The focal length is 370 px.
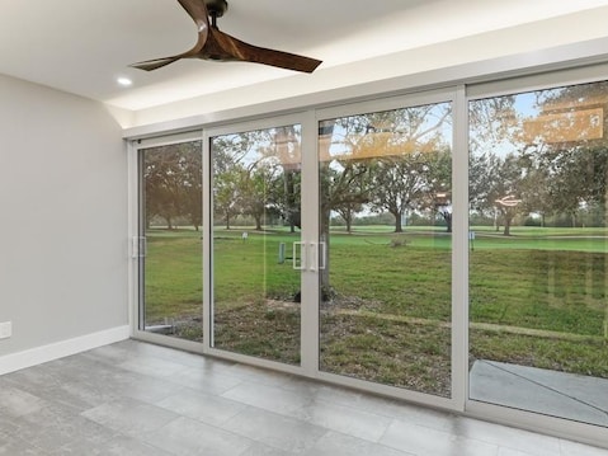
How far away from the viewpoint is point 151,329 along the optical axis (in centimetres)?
427

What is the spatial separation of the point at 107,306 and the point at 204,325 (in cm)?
121

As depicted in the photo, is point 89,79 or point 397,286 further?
point 89,79

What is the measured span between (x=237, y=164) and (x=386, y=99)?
1586 millimetres

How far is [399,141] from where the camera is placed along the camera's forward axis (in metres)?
2.74

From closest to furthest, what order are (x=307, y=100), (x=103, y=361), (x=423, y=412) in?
(x=423, y=412) < (x=307, y=100) < (x=103, y=361)

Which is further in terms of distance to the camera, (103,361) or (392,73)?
(103,361)

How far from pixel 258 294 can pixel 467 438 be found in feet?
6.86

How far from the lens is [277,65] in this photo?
89.7 inches

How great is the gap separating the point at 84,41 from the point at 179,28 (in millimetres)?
734

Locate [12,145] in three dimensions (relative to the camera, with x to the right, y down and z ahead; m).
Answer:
(-2.51, -0.72, 3.44)

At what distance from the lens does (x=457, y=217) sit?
244 cm

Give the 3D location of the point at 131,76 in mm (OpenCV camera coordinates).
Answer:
(-1506, -1334, 3404)

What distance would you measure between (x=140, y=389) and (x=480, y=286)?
2.68 m

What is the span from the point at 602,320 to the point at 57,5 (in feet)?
12.2

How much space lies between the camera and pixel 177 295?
13.7 feet

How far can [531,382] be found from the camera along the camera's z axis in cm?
231

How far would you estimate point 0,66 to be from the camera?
3.21m

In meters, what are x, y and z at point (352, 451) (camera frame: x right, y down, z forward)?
(0.28, 1.26, 2.08)

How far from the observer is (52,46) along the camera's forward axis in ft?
9.29

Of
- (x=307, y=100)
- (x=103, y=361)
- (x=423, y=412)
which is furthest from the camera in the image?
(x=103, y=361)

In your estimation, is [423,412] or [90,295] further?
[90,295]

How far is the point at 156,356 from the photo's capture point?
3734 millimetres
